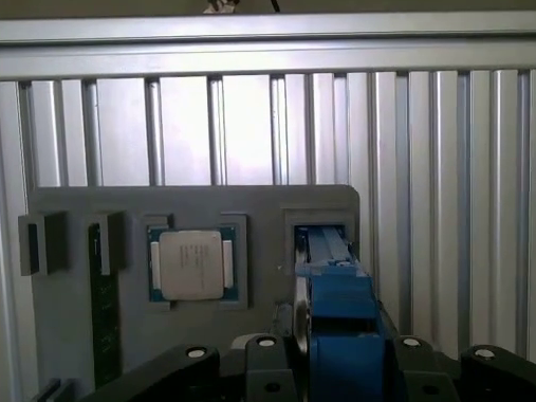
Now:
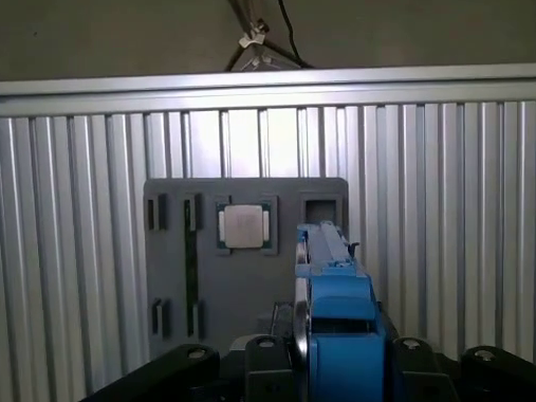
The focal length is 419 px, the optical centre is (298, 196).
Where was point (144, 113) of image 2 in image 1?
[21, 82]
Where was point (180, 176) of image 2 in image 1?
[83, 184]
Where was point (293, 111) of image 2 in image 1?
[263, 80]
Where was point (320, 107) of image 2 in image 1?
[306, 74]
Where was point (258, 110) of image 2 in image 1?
[208, 78]
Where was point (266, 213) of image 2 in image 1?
[229, 243]
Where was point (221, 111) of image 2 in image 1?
[148, 80]
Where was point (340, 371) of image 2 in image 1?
moved
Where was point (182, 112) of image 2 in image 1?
[85, 81]
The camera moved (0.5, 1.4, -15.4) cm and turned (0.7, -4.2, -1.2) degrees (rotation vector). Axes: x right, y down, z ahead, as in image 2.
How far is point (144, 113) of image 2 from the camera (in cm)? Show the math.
Match in image 1: (21, 82)
Lens distortion: small
Corrected for the turn = (21, 82) rotated by (-0.7, 4.2, 1.2) degrees = (66, 87)
Parallax in x = 66 − 144 = -78 px
Pixels from centre = 66 − 298 = -232 px
Depth = (focal length × move right − pixels from centre × move ahead) ÷ parallax = (419 × 0.5 − (-232) × (-15.4)) ÷ (-78) = (209.5 − 3572.8) ÷ (-78) = -3363.3 ÷ (-78) = 43.1 cm
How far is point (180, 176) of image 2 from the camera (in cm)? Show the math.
Match in image 1: (83, 184)
Lens distortion: small
Corrected for the turn = (83, 184) rotated by (-0.7, 4.2, 1.2) degrees = (121, 185)
Parallax in x = 121 − 180 = -59 px
Pixels from centre = 121 − 298 = -177 px
Depth = (focal length × move right − pixels from centre × move ahead) ÷ parallax = (419 × 0.5 − (-177) × (-15.4)) ÷ (-59) = (209.5 − 2725.8) ÷ (-59) = -2516.3 ÷ (-59) = 42.6 cm
